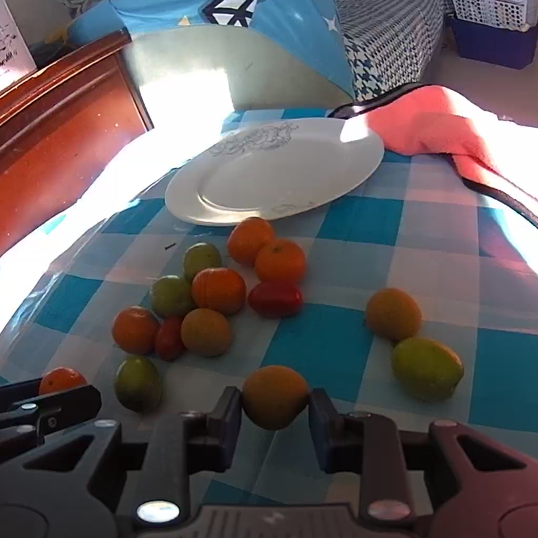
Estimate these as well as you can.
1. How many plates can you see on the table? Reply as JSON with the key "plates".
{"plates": 1}
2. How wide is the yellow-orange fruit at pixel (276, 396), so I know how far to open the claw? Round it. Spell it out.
Two centimetres.
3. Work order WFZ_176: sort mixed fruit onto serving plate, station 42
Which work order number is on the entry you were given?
The work order number is WFZ_176.
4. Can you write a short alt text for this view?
A black gripper holds a round orange-brown fruit above a checked tablecloth with more fruit and a white plate.
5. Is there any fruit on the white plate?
No, it's empty.
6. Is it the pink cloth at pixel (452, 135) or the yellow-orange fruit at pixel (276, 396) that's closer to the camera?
The yellow-orange fruit.
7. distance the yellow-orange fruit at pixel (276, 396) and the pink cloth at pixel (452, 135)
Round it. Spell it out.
Twenty-six centimetres.
